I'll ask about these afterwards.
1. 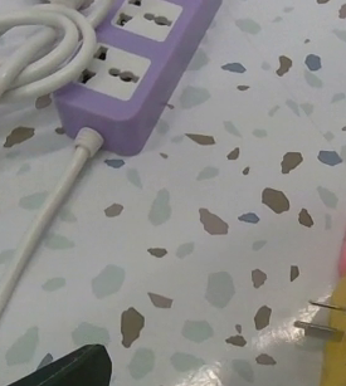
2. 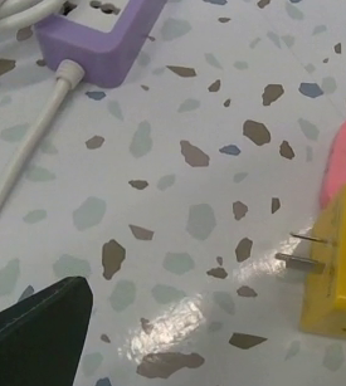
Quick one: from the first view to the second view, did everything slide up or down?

up

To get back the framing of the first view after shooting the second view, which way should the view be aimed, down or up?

up

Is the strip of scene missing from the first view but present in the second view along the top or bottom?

bottom

